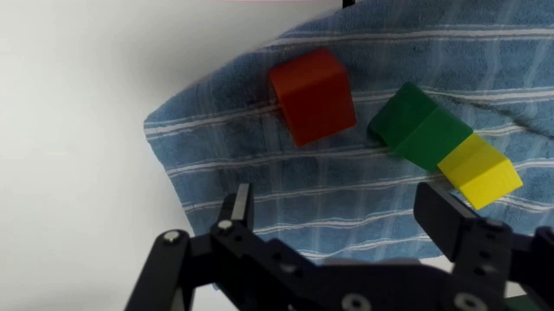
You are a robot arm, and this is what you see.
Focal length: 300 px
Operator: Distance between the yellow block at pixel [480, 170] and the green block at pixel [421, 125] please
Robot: 10 centimeters
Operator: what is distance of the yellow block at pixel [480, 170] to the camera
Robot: 29 centimeters
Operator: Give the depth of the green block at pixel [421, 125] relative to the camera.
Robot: 24 centimeters
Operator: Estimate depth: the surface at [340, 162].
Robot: 31 centimeters
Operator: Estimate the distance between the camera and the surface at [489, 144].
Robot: 32 centimeters
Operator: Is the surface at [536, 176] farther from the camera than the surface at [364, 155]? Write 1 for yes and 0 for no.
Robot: 1
